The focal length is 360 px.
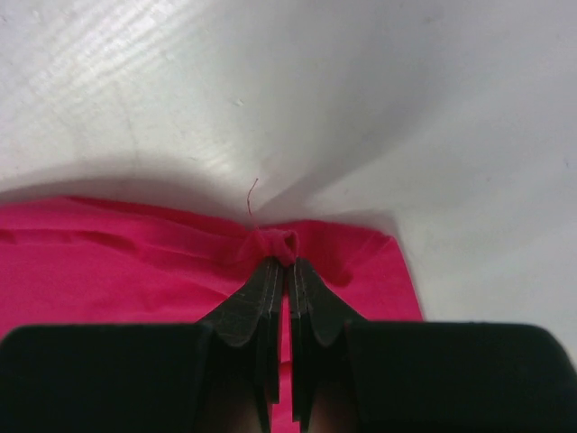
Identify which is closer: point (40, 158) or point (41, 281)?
point (40, 158)

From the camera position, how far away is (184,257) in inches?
6.96

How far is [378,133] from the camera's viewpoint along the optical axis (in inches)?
5.78

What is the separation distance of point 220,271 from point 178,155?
6.3 cm

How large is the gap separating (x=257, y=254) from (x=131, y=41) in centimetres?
9.6

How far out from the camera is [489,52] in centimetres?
12.9

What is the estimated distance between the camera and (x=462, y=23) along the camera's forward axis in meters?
0.122

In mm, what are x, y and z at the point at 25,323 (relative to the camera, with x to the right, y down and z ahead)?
(-143, 59, 192)

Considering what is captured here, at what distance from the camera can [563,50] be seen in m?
0.130

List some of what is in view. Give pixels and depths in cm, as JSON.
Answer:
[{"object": "cloth", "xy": [108, 262], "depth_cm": 17.9}]

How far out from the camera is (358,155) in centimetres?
15.3

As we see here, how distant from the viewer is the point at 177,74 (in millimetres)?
128

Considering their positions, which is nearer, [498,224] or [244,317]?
[244,317]

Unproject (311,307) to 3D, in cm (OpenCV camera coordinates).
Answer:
(0.6, 2.3, 8.8)

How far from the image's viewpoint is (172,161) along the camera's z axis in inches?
5.87

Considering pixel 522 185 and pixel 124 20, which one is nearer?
pixel 124 20

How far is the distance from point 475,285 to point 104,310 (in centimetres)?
21.5

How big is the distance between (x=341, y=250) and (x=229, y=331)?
4.66 inches
